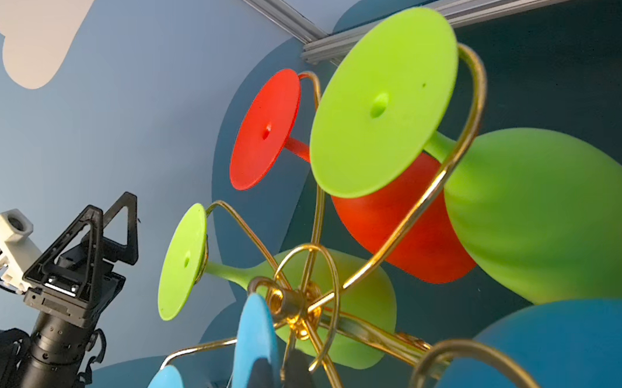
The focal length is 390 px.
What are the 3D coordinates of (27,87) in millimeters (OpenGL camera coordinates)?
(-474, 166, -597)

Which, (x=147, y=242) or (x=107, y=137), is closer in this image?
(x=107, y=137)

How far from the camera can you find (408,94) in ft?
0.470

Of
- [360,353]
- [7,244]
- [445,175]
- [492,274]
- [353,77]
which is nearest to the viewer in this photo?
[445,175]

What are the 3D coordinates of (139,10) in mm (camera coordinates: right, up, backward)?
(-316, 315, -664)

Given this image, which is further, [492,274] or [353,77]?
[492,274]

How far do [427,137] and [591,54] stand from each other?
444 mm

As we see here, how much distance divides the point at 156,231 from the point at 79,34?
36.2 centimetres

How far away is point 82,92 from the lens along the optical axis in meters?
0.641

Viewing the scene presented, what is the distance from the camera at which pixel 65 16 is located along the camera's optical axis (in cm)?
60.6

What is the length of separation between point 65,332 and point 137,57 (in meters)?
0.475

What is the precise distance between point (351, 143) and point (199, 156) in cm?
65.8

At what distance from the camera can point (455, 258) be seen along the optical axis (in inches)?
10.91

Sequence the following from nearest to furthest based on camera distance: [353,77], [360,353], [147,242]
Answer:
[353,77] → [360,353] → [147,242]

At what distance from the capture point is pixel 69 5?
0.606 metres

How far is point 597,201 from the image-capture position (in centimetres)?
18.3

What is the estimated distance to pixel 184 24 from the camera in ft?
2.331

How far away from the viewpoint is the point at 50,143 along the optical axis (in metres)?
0.629

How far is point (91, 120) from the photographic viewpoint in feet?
2.155

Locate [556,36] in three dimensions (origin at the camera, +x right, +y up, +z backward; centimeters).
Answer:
(29.3, 18.0, -49.3)

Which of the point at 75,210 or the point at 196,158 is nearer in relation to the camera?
the point at 75,210

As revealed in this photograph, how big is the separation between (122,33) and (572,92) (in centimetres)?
67.8

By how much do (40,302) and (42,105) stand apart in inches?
16.11
